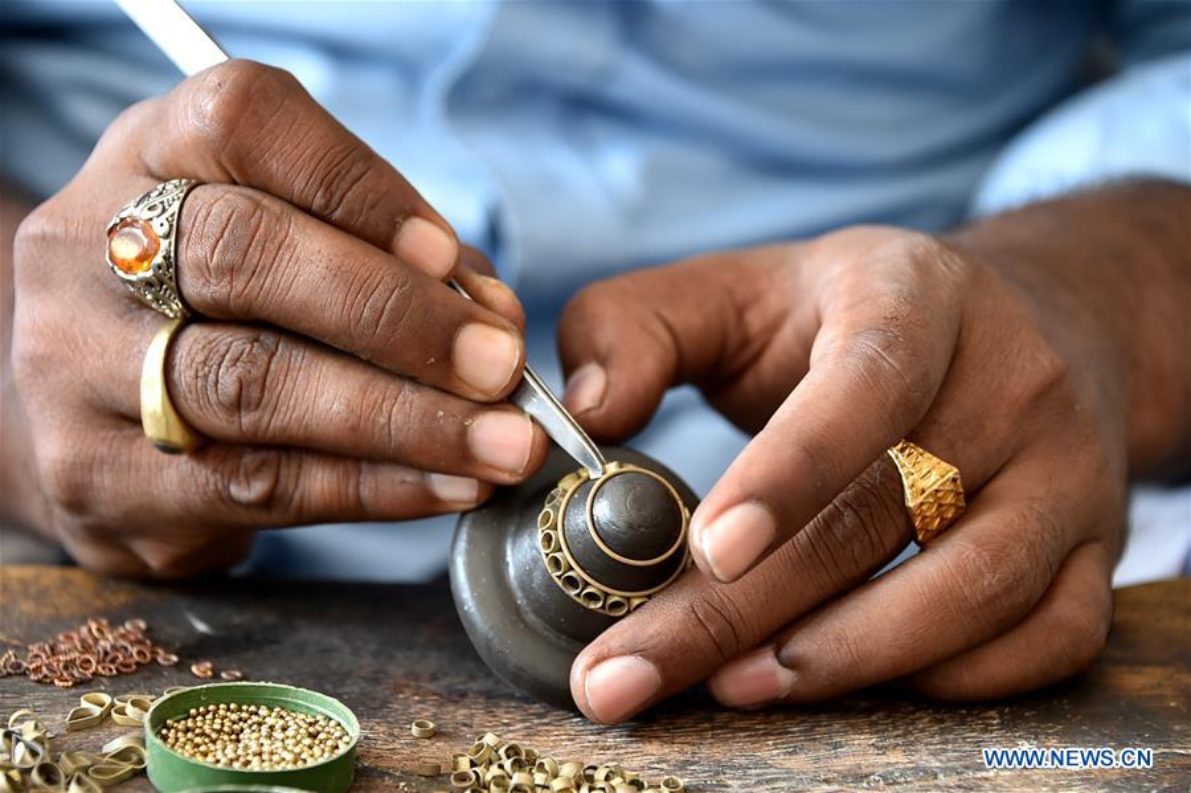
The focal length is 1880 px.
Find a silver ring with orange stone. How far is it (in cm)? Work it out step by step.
Pixel: (150, 246)
Edges: (150, 307), (151, 189)
Apparent size = √((151 - 150)² + (307 - 189)²) = 118 px
Physical size ≈ 2.1 cm
Depth = focal length × physical size / apparent size = 1880 × 2.1 / 118 = 33.5 cm
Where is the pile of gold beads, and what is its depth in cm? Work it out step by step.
Pixel: (254, 736)
Edges: (158, 734), (350, 740)
Apparent size = √((350 - 158)² + (740 - 734)²) = 192 px
Physical size ≈ 3.0 cm
Depth = focal length × physical size / apparent size = 1880 × 3.0 / 192 = 29.4 cm
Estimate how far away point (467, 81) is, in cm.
42.6
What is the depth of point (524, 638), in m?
0.325
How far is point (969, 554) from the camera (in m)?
0.325
